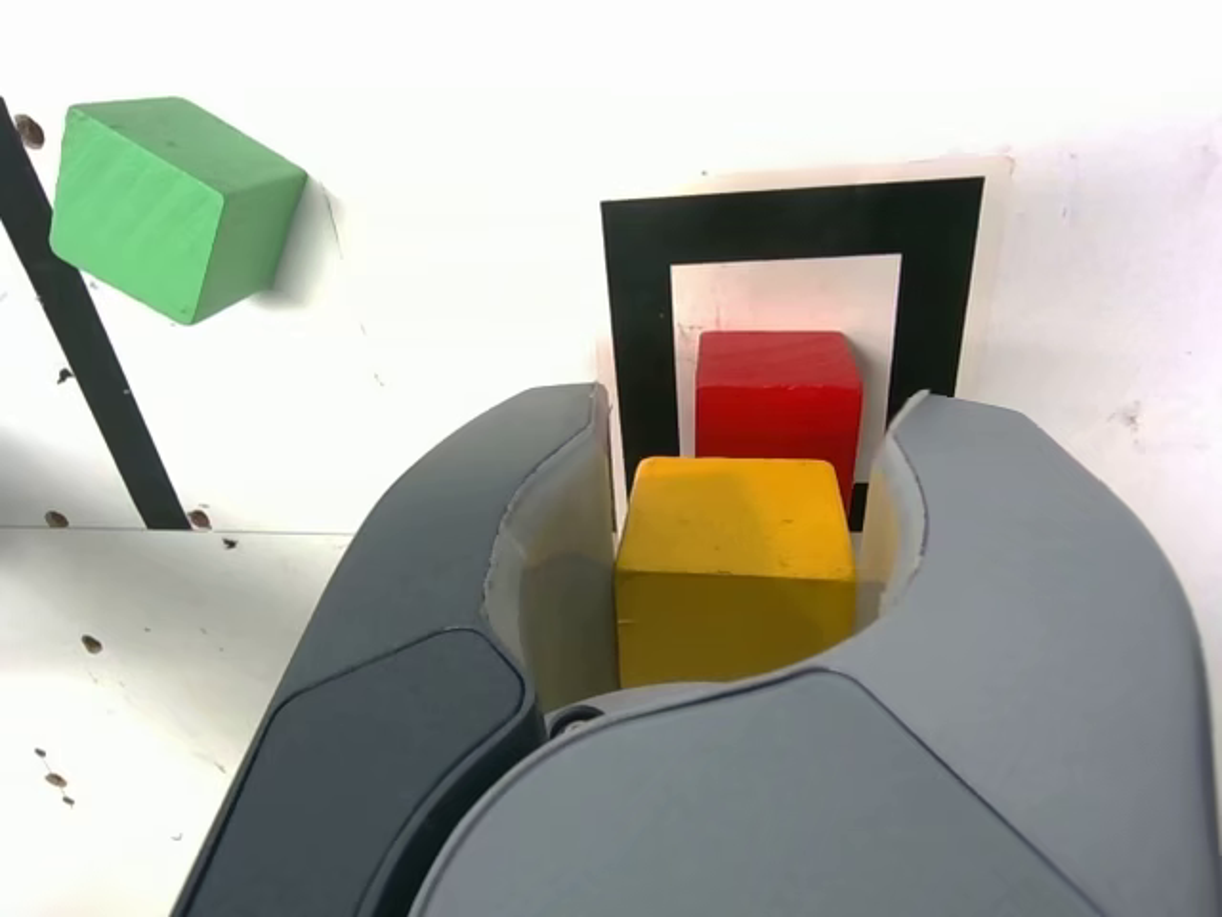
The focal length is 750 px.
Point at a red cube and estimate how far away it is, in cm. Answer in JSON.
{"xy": [778, 392], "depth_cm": 17.6}
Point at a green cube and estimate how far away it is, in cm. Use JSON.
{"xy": [176, 209], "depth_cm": 17.9}
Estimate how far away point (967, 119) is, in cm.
17.9
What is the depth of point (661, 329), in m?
0.216
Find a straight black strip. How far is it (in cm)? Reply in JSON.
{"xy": [58, 281], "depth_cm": 24.0}
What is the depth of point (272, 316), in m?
0.234
